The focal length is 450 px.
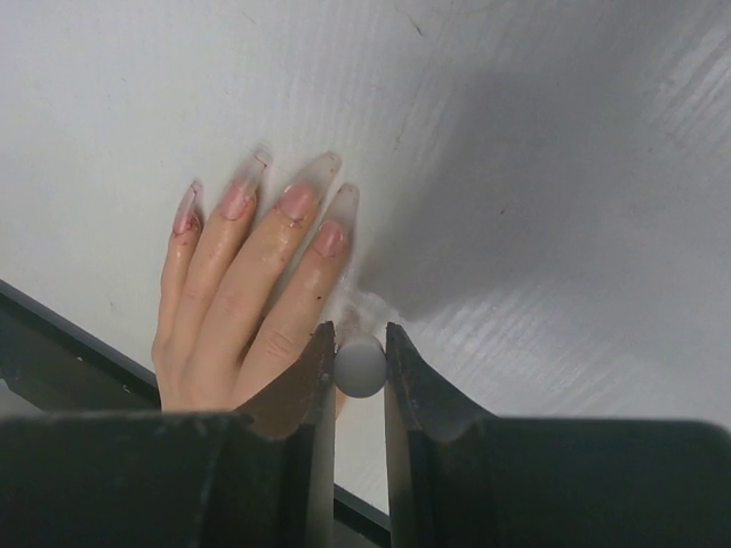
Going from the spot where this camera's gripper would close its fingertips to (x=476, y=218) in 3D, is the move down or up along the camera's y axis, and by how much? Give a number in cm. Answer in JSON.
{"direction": "up", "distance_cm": 3.4}

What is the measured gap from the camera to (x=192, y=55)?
0.129m

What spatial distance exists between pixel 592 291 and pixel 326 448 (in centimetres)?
8.4

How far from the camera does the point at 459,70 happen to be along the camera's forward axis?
0.103 m

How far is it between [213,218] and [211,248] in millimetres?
11

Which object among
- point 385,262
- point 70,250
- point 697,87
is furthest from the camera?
point 70,250

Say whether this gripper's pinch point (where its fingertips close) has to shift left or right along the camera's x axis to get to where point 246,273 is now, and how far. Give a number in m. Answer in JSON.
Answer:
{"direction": "left", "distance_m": 0.039}

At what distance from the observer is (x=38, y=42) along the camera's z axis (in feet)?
0.496

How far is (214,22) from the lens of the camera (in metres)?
0.121

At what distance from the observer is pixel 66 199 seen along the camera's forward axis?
0.197m

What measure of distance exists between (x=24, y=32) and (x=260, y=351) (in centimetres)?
13.5

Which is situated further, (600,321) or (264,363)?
(264,363)

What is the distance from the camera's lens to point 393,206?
13.1 centimetres

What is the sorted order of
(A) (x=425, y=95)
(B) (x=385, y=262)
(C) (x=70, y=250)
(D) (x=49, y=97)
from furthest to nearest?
(C) (x=70, y=250), (D) (x=49, y=97), (B) (x=385, y=262), (A) (x=425, y=95)

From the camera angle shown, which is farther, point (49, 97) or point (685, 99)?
point (49, 97)

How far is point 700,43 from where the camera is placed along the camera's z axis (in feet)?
0.275

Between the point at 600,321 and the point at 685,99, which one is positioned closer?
the point at 685,99

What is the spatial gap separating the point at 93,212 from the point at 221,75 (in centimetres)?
10.6

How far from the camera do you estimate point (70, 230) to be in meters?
0.210

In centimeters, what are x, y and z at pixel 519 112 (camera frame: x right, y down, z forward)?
(3.5, -3.9, 10.3)

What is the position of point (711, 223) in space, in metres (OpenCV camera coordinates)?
(0.078, -0.013, 0.100)

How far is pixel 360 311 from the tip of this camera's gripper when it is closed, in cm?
1.3

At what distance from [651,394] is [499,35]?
10.9 cm

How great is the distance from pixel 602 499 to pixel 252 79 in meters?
0.129

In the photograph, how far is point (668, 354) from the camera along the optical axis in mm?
122

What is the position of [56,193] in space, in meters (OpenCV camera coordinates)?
(-0.139, -0.039, 0.197)

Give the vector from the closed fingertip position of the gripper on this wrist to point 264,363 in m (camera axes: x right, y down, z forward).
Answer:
(-0.035, 0.012, 0.009)
